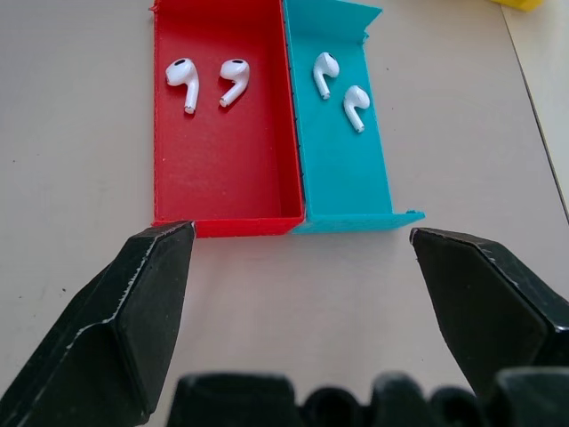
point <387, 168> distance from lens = 9.5 inches
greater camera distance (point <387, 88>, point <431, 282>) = point <387, 88>
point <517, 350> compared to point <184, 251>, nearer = point <517, 350>
